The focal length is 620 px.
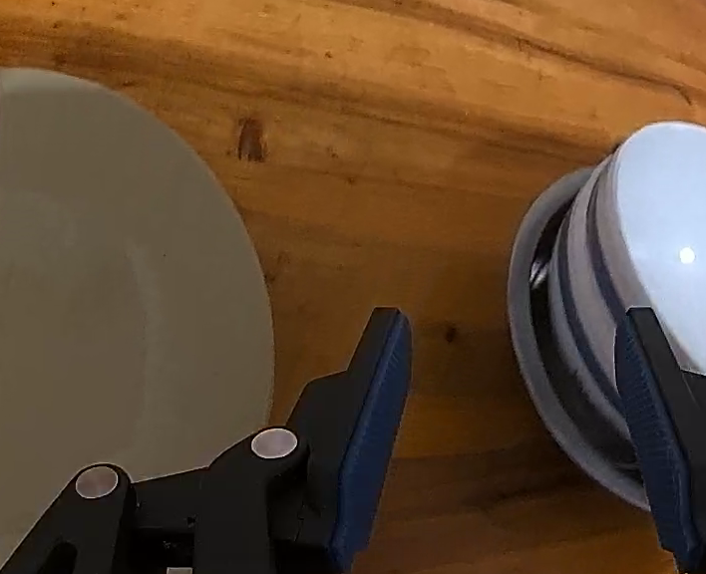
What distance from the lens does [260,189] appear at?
0.682 feet

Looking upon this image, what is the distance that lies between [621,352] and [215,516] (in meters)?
0.079

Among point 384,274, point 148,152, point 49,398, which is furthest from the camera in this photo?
point 384,274

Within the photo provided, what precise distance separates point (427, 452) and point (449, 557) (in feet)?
0.111

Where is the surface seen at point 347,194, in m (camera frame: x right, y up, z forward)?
(-0.002, 0.032, 0.217)

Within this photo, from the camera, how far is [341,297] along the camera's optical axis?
20.0 centimetres

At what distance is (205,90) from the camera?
8.56 inches

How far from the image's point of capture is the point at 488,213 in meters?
0.232

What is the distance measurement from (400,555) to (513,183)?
0.501 ft

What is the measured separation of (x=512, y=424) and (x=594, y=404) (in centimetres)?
4.9

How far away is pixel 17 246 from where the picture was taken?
0.497ft

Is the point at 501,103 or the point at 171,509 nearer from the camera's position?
the point at 171,509

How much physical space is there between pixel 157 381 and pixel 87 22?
0.151 metres

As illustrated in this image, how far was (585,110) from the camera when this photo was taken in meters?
0.277

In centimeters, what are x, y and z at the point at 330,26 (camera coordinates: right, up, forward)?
(-1.3, 11.1, 25.0)

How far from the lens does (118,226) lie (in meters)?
0.158

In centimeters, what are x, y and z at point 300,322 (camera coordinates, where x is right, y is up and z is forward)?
(-1.7, -1.1, 19.3)

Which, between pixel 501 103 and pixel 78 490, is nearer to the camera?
pixel 78 490

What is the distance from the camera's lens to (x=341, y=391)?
102 millimetres

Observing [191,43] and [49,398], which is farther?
[191,43]

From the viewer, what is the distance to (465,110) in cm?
25.2

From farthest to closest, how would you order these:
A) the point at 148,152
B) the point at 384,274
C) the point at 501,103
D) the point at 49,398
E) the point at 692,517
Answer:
1. the point at 501,103
2. the point at 384,274
3. the point at 148,152
4. the point at 49,398
5. the point at 692,517

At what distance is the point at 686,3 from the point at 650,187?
31.9 centimetres
